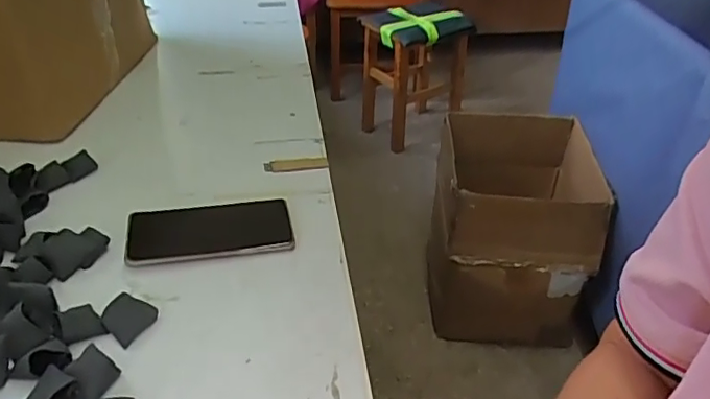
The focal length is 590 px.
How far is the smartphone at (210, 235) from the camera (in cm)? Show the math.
Edges: (126, 240), (291, 224)
Physical size parallel to the image plane ≈ 16.8 cm
Apparent size = √((291 − 126)² + (240 − 224)²) = 166 px
Distance from the camera = focal length × physical size / apparent size = 590 × 16.8 / 166 = 59.7 cm
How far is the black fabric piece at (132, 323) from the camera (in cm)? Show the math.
Edges: (117, 340), (154, 305)
Physical size parallel to the image plane ≈ 4.3 cm
Apparent size = √((154 − 117)² + (340 − 305)²) = 51 px
Distance from the camera = focal length × physical size / apparent size = 590 × 4.3 / 51 = 49.7 cm
